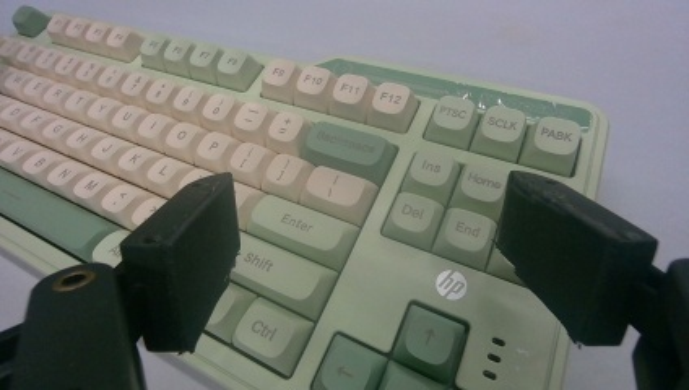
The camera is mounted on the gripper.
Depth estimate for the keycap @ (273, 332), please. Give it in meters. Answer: 0.111 m
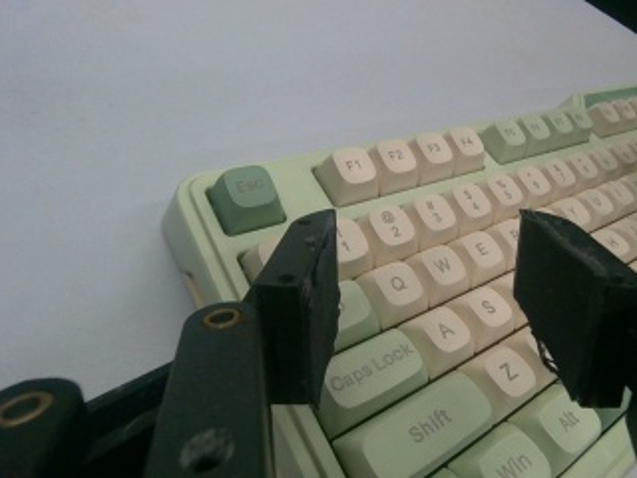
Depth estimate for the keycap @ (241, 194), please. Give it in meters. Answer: 0.128 m
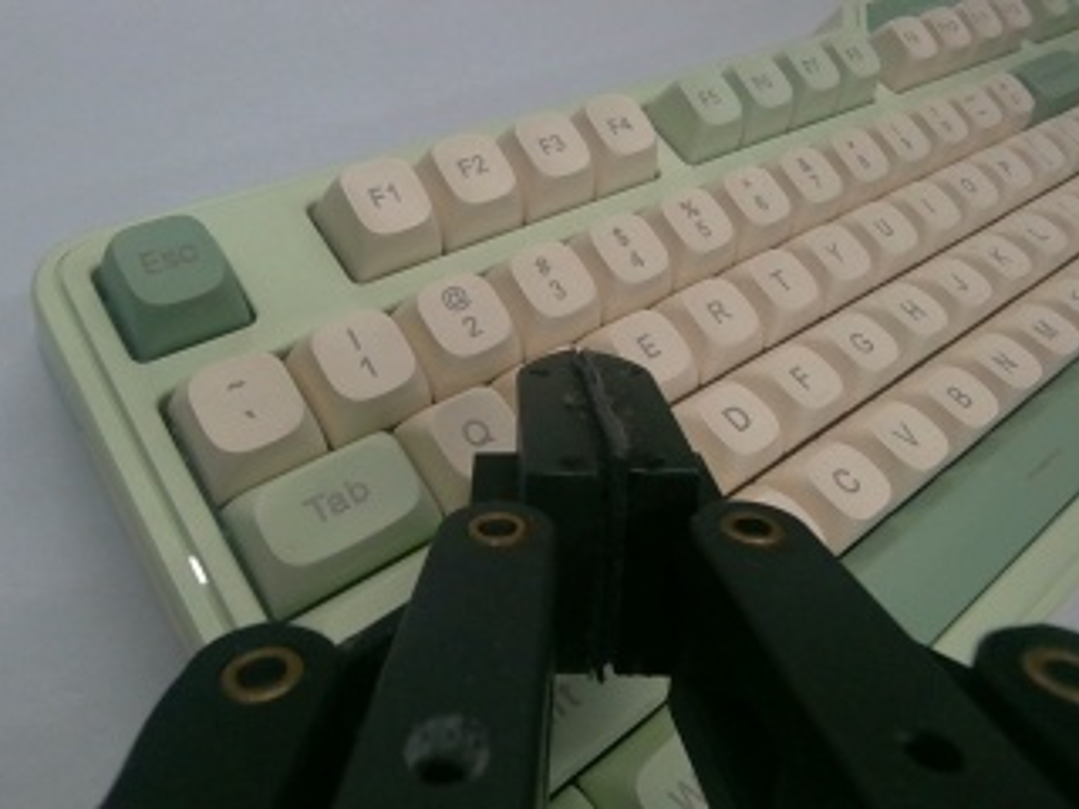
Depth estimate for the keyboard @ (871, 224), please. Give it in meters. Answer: 0.164 m
